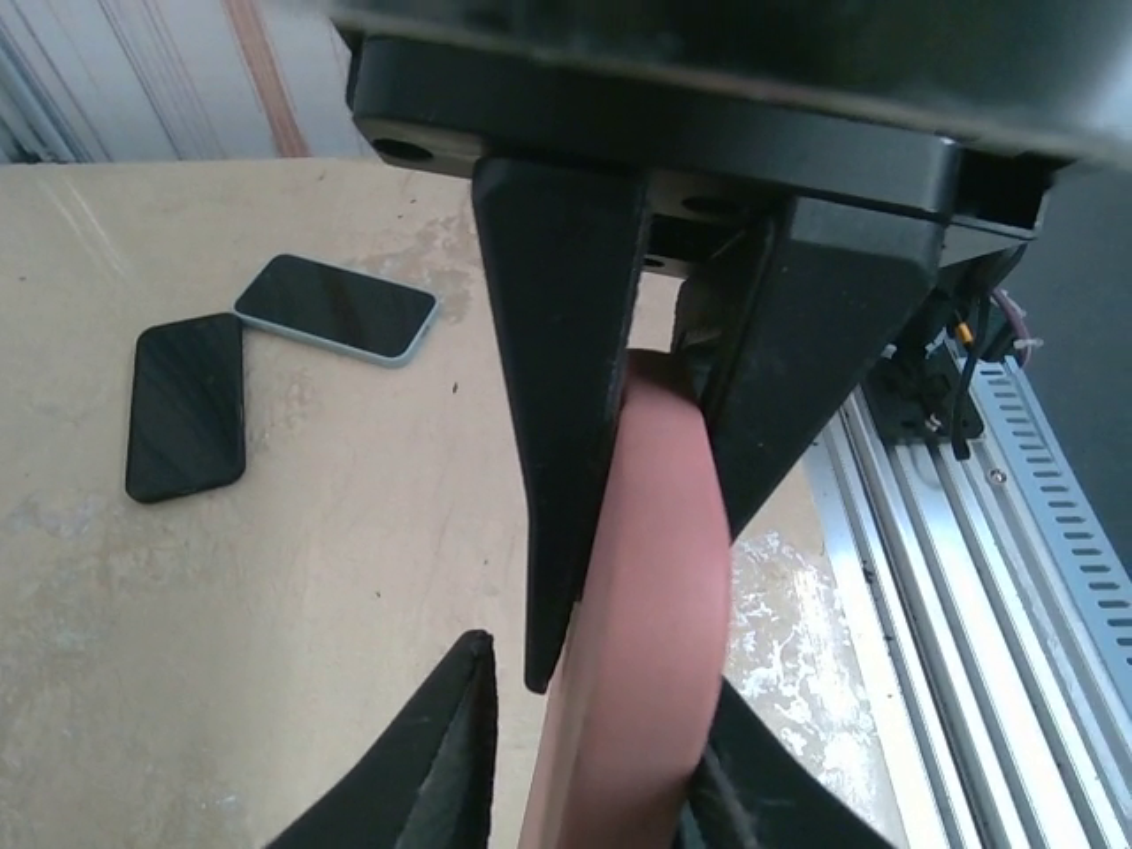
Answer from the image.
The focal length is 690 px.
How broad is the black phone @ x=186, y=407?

approximately 7.8 cm

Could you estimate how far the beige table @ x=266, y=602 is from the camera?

approximately 40.2 cm

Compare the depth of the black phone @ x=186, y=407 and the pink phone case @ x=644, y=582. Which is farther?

the black phone

